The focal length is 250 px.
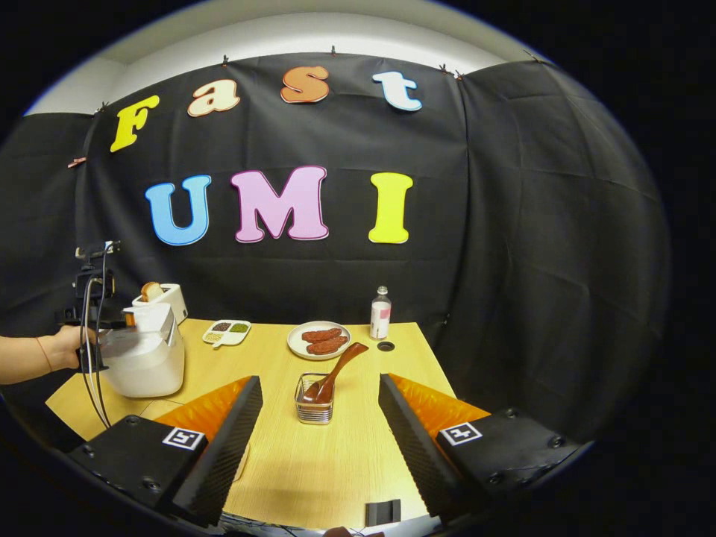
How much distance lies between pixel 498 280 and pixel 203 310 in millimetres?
1220

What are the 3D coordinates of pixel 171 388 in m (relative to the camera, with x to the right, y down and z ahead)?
(-0.438, 0.337, 0.379)

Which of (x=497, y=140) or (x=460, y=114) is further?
(x=460, y=114)

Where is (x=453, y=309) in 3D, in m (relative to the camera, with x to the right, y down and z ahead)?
(0.431, 0.200, 1.002)

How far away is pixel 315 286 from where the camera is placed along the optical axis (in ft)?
3.017

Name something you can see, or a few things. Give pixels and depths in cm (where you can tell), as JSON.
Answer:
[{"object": "wooden spoon", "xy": [337, 363]}, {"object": "wooden table", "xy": [301, 462]}, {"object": "cooker", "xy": [145, 358], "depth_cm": 32.7}, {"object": "wire chopstick holder", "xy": [315, 406]}, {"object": "small bottle", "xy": [381, 313], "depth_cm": 70.0}]

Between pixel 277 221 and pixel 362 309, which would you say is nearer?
pixel 277 221

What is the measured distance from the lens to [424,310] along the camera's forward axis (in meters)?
1.008

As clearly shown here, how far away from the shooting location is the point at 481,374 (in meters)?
0.812

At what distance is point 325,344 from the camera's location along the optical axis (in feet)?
2.264

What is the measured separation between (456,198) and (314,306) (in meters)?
0.780

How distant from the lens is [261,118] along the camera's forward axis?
704 mm

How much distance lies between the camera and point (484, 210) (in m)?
0.862

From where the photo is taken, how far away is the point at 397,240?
3.002 ft

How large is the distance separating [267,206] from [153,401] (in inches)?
32.57

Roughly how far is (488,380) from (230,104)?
5.393ft

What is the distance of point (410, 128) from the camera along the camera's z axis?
0.816 metres
